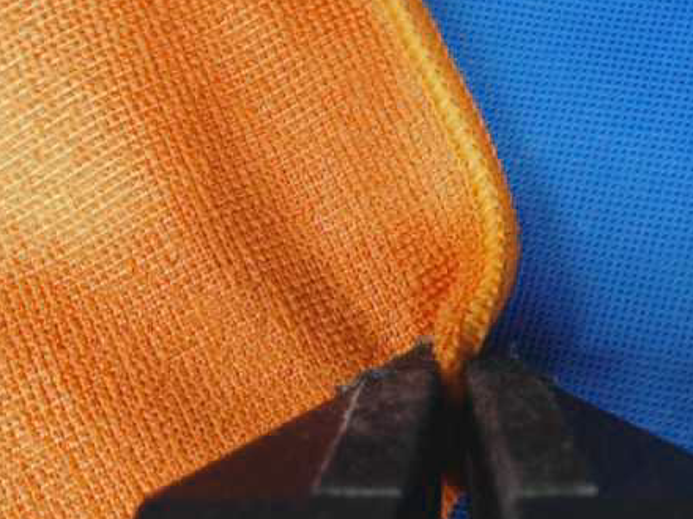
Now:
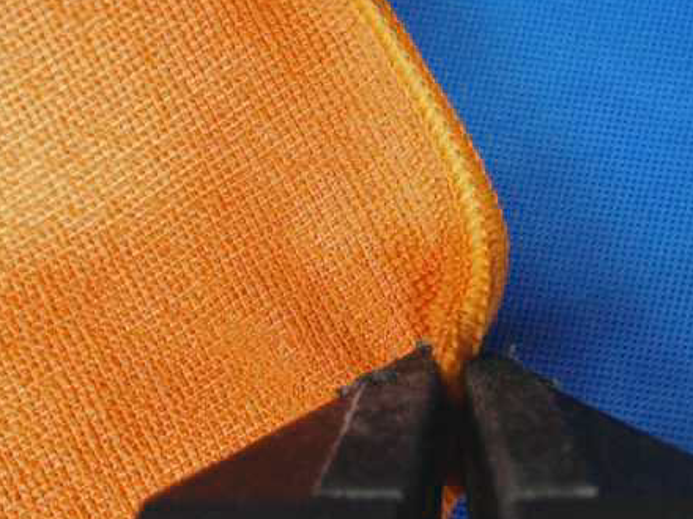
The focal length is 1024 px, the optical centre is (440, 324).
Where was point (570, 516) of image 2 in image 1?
on the gripper
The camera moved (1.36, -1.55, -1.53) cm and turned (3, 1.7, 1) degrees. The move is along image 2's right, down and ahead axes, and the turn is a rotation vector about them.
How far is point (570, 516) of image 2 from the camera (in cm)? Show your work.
In image 1: it moves with the camera, so can't triangulate
Estimated depth ≈ 9.0 cm
